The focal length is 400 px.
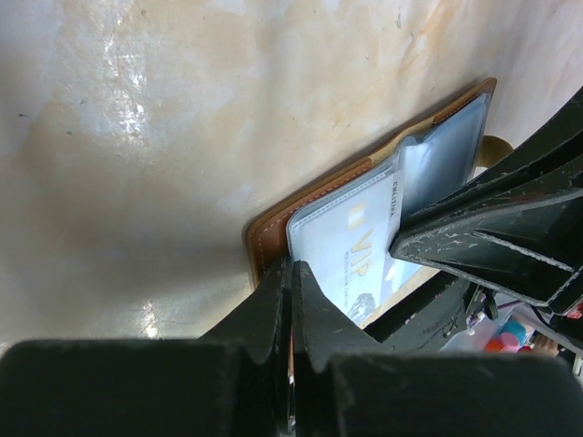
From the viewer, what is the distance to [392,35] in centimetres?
13.8

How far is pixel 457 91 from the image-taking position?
19.3cm

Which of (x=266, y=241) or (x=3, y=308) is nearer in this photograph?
(x=3, y=308)

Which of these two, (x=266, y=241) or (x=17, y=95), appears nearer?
(x=17, y=95)

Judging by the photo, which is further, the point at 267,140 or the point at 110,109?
the point at 267,140

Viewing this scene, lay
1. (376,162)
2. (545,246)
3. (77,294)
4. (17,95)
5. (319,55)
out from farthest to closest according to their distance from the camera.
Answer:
(545,246)
(376,162)
(319,55)
(77,294)
(17,95)

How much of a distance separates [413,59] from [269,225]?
0.279 ft

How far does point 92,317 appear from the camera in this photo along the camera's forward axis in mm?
105

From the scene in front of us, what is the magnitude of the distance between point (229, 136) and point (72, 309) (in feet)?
0.19

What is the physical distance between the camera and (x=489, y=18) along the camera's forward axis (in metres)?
0.18

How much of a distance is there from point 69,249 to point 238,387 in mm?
73

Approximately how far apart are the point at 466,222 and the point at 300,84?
10.1cm

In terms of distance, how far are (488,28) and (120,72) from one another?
0.565ft

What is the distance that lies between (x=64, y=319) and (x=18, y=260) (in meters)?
0.02

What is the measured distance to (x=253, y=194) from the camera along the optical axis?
0.414 feet

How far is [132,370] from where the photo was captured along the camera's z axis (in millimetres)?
32

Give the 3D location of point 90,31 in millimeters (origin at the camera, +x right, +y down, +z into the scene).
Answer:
(-37, -35, 74)

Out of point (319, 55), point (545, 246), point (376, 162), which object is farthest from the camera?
point (545, 246)

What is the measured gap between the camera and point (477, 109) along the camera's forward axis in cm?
19.9

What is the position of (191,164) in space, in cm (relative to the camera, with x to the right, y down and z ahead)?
(-2.6, -1.4, 10.4)

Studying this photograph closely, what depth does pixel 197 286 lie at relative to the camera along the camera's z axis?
0.13 meters

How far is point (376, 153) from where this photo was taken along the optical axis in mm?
160

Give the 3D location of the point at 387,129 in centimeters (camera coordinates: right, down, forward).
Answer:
(3.9, -3.6, 16.4)
